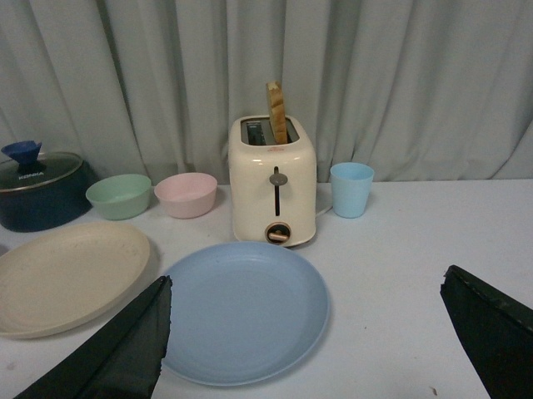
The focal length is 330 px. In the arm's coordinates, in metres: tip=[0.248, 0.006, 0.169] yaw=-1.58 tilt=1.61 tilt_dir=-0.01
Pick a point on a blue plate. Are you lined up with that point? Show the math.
Blue plate: at (242, 312)
Where the gripper would land if it went straight down: below the image
Error right in the image ≈ -0.046 m
Error up in the image ≈ 0.227 m
Image right, in the arm's axes = (cos(yaw), sin(yaw)) = (cos(-1.58), sin(-1.58)) = (-0.009, -1.000)
Image up, in the arm's axes = (-sin(yaw), cos(yaw)) = (1.000, -0.009)
Move = error right × image right + error up × image up = -0.046 × (-0.009, -1.000) + 0.227 × (1.000, -0.009) = (0.227, 0.044) m
New position = tip + move = (0.248, 0.006) + (0.227, 0.044) = (0.475, 0.050) m
Length of the move = √(0.227² + 0.044²) = 0.231 m
Lined up (within 0.02 m)? 0.231 ≥ 0.02, so no
